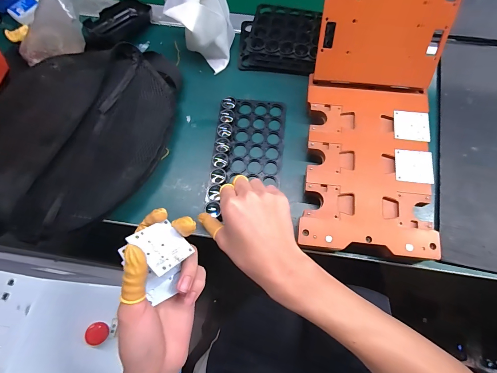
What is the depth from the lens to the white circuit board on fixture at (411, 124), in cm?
38.5
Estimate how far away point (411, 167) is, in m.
0.364
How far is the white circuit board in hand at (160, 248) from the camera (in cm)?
25.3
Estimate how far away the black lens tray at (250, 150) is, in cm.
40.1
